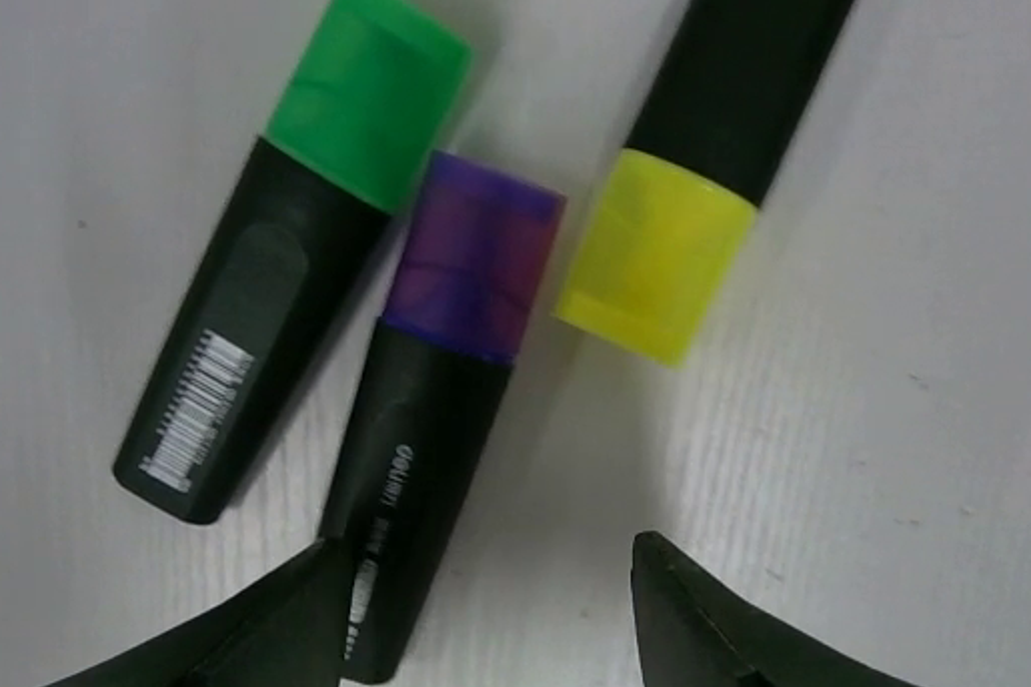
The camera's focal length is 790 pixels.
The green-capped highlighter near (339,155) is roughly 26mm across.
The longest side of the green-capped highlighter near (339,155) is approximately 102mm.
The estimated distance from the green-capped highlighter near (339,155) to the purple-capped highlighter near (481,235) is 28mm.
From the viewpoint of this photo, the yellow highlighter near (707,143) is 135mm away.
